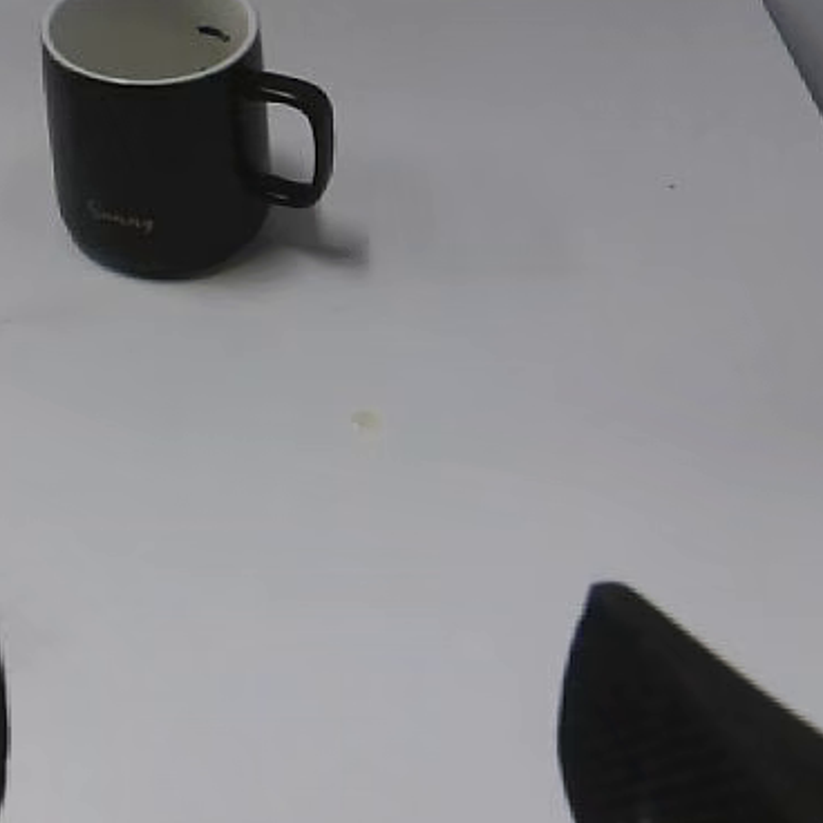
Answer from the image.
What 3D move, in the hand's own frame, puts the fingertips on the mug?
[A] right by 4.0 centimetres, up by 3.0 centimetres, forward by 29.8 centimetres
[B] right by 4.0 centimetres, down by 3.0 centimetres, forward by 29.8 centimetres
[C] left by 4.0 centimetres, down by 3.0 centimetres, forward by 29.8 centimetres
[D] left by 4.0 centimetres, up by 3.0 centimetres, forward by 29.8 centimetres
D
